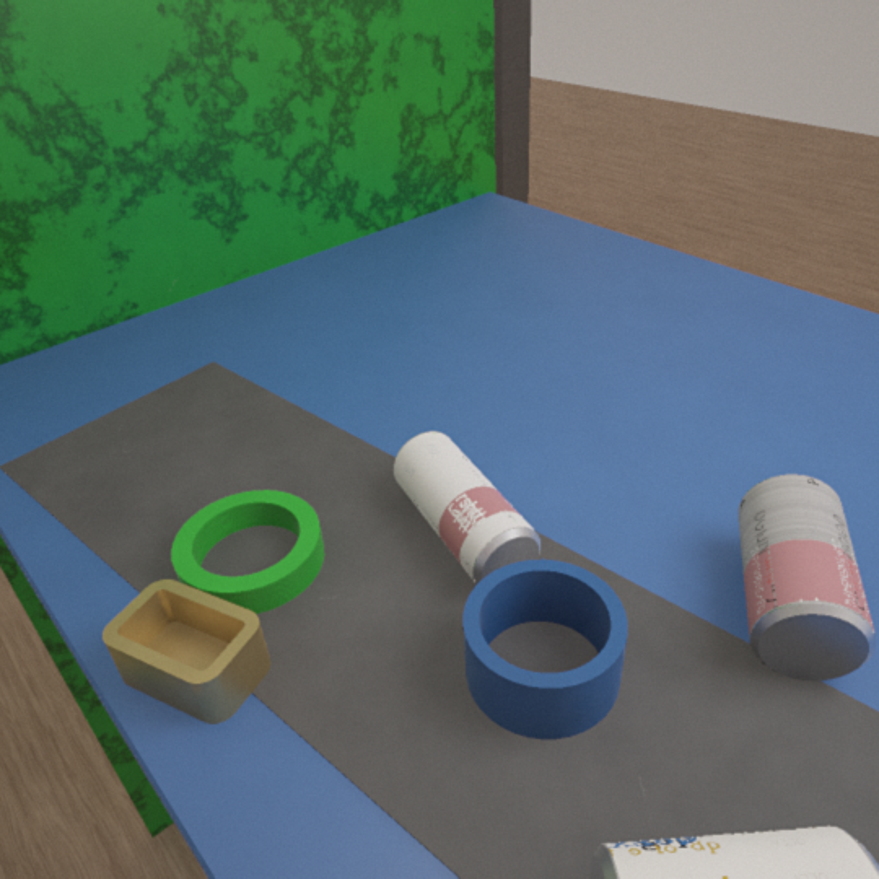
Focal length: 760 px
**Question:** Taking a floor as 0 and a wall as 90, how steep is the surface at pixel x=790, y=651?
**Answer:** 90 degrees.

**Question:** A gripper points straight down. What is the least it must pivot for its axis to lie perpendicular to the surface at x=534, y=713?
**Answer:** 90 degrees.

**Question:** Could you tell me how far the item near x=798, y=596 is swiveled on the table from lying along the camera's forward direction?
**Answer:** 16 degrees.

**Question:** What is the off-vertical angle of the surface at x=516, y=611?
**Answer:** 0 degrees.

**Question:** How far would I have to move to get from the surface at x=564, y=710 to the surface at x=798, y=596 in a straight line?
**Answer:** 5.8 in.

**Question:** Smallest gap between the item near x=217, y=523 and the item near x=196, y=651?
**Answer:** 0.4 in.

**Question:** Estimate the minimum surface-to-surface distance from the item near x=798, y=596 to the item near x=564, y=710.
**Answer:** 2.9 in.

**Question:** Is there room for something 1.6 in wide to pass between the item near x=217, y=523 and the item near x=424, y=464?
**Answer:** Yes.

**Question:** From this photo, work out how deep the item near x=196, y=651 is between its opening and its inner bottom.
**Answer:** 1.2 in.

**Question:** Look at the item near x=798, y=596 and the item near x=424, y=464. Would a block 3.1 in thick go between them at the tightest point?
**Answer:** Yes.

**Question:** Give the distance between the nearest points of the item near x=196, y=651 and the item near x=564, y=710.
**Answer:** 4.9 in.

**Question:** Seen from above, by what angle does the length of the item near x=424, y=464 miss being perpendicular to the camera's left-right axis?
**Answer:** 25 degrees.

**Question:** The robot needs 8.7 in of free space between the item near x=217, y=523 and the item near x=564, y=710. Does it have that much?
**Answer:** No.

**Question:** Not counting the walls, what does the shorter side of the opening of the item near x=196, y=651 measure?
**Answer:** 1.6 in.

